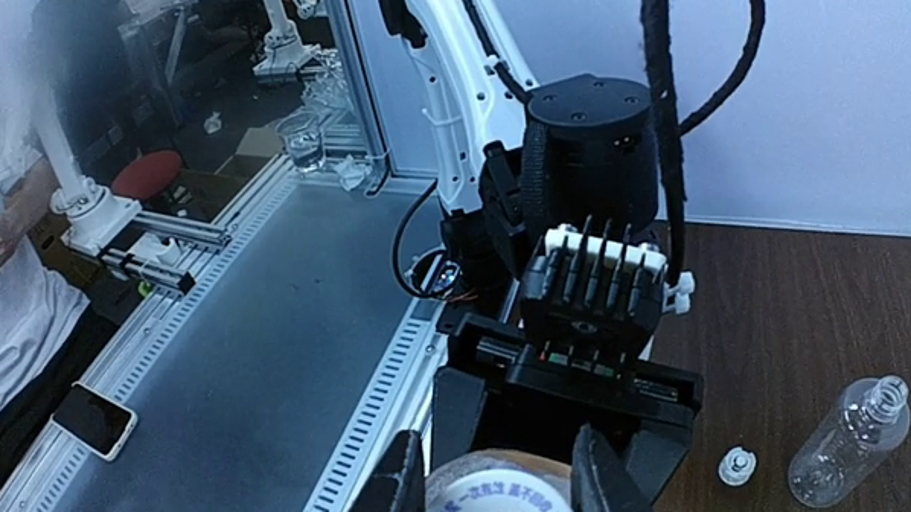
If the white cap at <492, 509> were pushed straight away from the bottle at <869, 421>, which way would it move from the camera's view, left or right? left
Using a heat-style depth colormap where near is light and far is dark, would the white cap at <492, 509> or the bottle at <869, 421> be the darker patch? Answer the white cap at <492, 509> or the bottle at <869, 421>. the bottle
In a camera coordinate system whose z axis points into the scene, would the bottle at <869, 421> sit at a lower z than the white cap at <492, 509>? no
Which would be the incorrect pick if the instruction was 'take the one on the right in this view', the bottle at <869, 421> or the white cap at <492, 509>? the white cap
